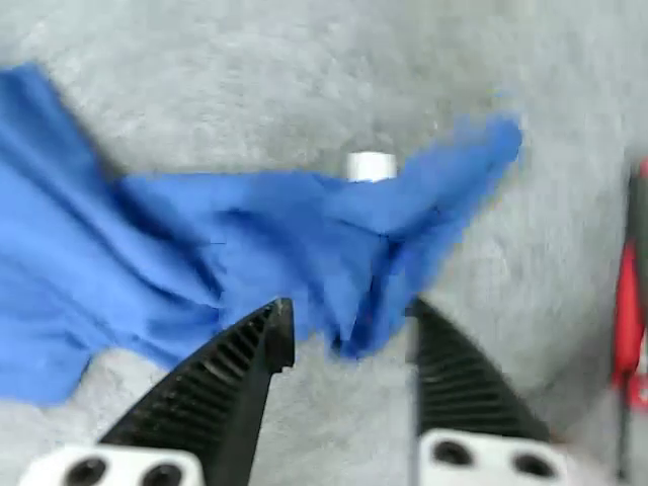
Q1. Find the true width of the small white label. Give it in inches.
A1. 0.7 in

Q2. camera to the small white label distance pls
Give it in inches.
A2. Depth: 10.7 in.

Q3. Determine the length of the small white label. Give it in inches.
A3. Probably 1.2 in.

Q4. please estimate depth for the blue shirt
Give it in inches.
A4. I'd estimate 10.2 in.

